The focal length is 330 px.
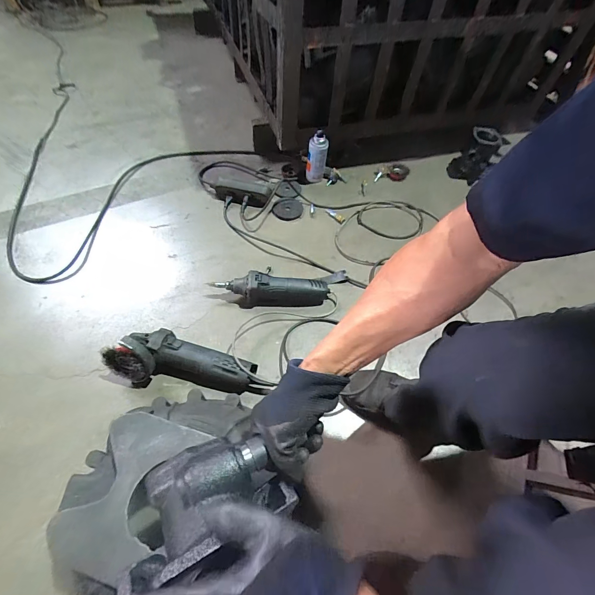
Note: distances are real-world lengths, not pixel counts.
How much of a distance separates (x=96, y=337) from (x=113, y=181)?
22.66 inches

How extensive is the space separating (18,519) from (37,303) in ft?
1.49

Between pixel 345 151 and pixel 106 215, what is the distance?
0.80 m

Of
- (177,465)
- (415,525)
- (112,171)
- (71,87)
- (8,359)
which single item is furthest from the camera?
(71,87)

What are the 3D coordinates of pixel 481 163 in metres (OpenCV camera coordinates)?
(0.624, -0.456, 1.107)

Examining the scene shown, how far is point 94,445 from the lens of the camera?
1.970 feet

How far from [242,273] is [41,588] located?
673 mm

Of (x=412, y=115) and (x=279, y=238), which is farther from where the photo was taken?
(x=412, y=115)

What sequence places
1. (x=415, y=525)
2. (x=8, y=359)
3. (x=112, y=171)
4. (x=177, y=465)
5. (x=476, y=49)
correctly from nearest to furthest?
(x=177, y=465) < (x=415, y=525) < (x=8, y=359) < (x=476, y=49) < (x=112, y=171)

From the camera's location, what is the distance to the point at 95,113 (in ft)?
4.30

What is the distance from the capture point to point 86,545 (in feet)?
1.26

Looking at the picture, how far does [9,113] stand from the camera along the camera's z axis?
127.7 cm

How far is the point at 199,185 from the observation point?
105.2 cm

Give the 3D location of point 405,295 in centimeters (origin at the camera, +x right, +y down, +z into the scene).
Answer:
(10.6, -0.2, 32.0)

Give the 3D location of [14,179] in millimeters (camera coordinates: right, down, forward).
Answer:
(-853, -356, 986)

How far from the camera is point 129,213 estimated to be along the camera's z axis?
95.2 centimetres

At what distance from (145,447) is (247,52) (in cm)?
144.7

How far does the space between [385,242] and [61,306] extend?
0.85 m

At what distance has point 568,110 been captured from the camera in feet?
0.73

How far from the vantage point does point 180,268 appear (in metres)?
0.86

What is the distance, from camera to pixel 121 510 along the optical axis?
0.40m

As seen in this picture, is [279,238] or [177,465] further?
[279,238]

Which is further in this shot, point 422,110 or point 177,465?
point 422,110
